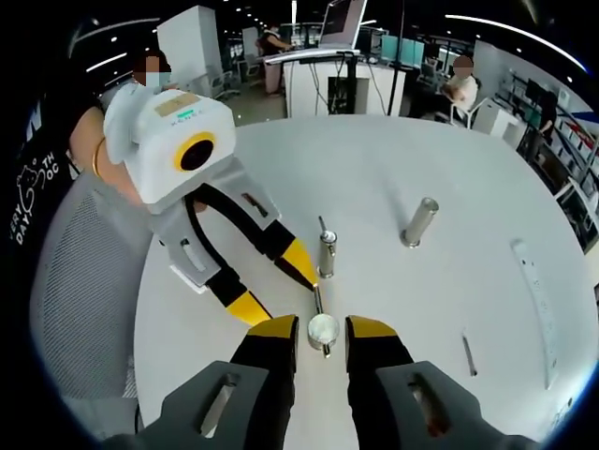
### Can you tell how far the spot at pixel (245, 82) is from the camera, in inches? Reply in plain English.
Measured from the camera, the spot at pixel (245, 82) is 135.6 in away.

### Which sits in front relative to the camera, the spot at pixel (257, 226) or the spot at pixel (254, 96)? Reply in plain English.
Of the spot at pixel (257, 226) and the spot at pixel (254, 96), the one in front from the camera's view is the spot at pixel (257, 226).

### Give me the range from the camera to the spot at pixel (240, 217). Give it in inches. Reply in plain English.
The camera is separated from the spot at pixel (240, 217) by 5.7 in.

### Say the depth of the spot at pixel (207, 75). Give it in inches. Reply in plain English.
The distance from the camera to the spot at pixel (207, 75) is 96.3 in.

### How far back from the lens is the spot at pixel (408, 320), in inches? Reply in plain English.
The camera sees the spot at pixel (408, 320) at a depth of 6.5 in.

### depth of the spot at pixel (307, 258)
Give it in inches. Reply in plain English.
The spot at pixel (307, 258) sits 6.2 in from the camera.

